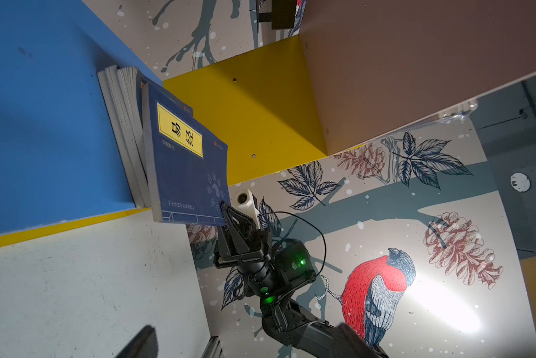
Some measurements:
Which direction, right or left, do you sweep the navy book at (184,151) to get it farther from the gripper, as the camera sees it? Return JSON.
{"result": "left"}
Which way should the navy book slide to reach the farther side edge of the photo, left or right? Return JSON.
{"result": "right"}
